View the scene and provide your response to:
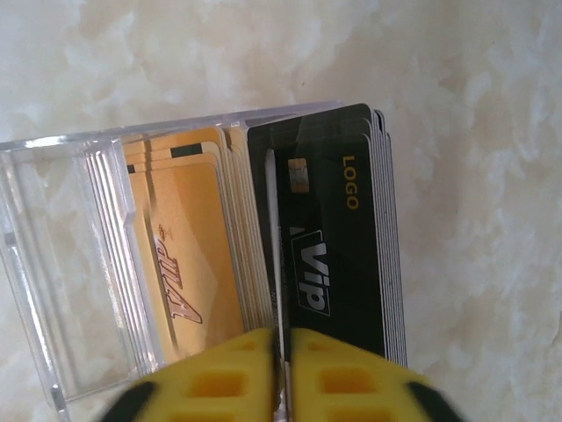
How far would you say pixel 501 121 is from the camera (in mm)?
217

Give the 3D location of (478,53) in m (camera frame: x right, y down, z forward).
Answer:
(0.117, -0.096, 0.203)

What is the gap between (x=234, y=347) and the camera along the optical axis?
0.078 m

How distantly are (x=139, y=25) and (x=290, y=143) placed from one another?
8.6 centimetres

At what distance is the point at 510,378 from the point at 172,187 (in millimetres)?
283

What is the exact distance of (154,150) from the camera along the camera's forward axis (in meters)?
0.105

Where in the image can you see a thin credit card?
[272,229]

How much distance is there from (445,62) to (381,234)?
0.151 meters

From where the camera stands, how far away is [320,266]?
10.7cm

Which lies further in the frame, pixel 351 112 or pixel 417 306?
pixel 417 306

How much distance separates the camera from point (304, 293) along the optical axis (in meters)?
0.114

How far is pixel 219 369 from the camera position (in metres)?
0.070

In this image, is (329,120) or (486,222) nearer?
(329,120)

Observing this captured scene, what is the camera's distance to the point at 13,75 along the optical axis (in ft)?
0.409

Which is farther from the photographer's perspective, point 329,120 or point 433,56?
point 433,56

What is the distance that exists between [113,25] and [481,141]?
20.8 centimetres

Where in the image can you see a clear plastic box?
(53, 264)

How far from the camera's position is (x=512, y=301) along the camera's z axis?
0.798 ft

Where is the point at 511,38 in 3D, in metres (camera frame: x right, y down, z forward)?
(0.142, -0.109, 0.210)
